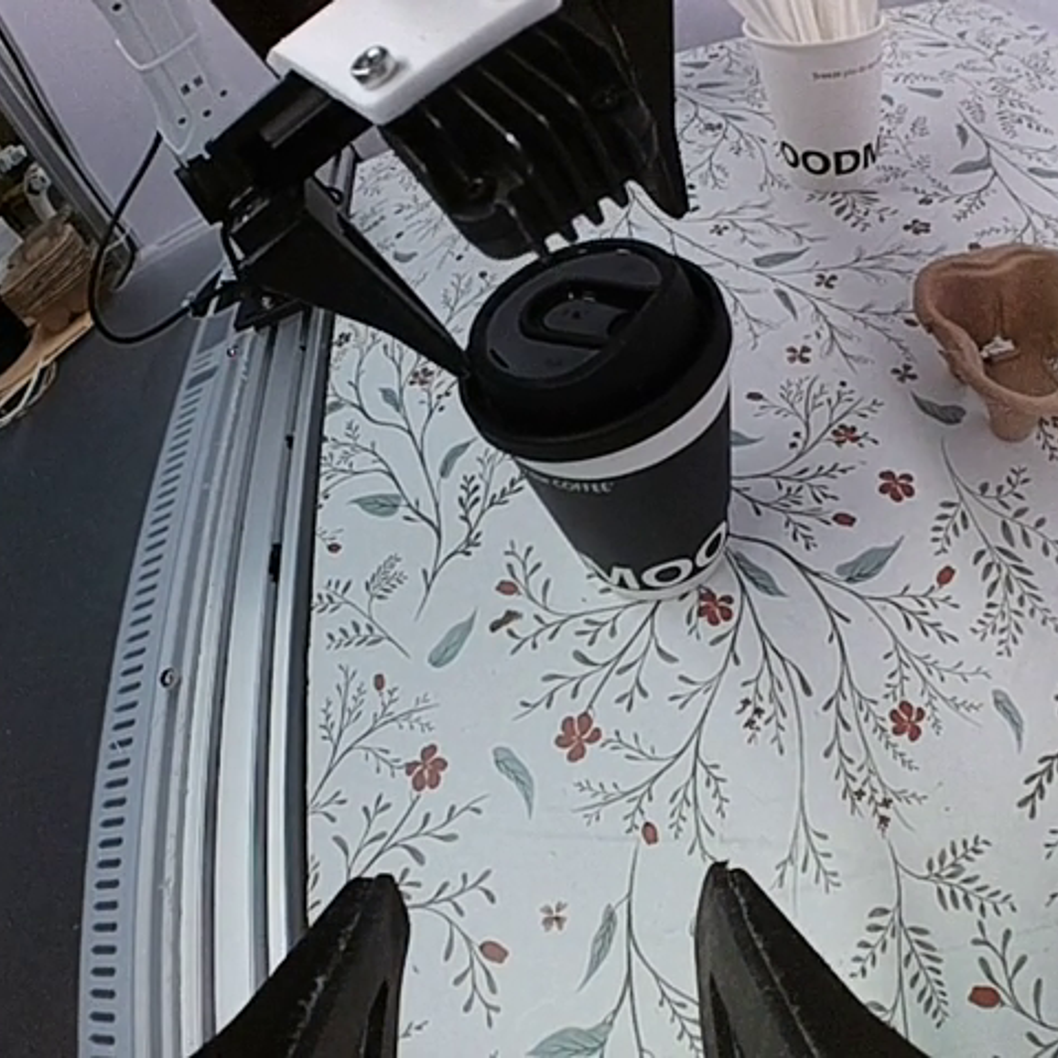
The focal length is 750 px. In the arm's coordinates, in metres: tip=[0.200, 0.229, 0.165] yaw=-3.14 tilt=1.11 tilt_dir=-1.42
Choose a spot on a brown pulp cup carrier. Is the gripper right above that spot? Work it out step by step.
Brown pulp cup carrier: at (1052, 331)
Where the gripper would land: (687, 964)
Gap right in the image ≈ 0.218 m
Gap up in the image ≈ 0.237 m
Image right, in the arm's axes = (cos(yaw), sin(yaw)) = (cos(-3.14), sin(-3.14)) = (-1.000, -0.002)
Image up, in the arm's axes = (-sin(yaw), cos(yaw)) = (0.002, -1.000)
Move = gap right * image right + gap up * image up = 0.218 * (-1.000, -0.002) + 0.237 * (0.002, -1.000) = (-0.218, -0.237) m
Target = tip + move = (0.200, 0.229) + (-0.218, -0.237) = (-0.018, -0.008) m
Distance to move = sqrt((-0.218)^2 + (-0.237)^2) = 0.322 m
Lined up (within 0.02 m)? 0.322 >= 0.02, so no
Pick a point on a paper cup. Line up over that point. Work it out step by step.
Paper cup: at (823, 87)
Where the gripper would land: (687, 964)
Gap right in the image ≈ 0.154 m
Gap up in the image ≈ 0.401 m
Image right, in the arm's axes = (cos(yaw), sin(yaw)) = (cos(-3.14), sin(-3.14)) = (-1.000, -0.002)
Image up, in the arm's axes = (-sin(yaw), cos(yaw)) = (0.002, -1.000)
Move = gap right * image right + gap up * image up = 0.154 * (-1.000, -0.002) + 0.401 * (0.002, -1.000) = (-0.153, -0.401) m
Target = tip + move = (0.200, 0.229) + (-0.153, -0.401) = (0.047, -0.172) m
Distance to move = sqrt((-0.153)^2 + (-0.401)^2) = 0.429 m
Lined up before moving (within 0.02 m)? 0.429 >= 0.02, so no
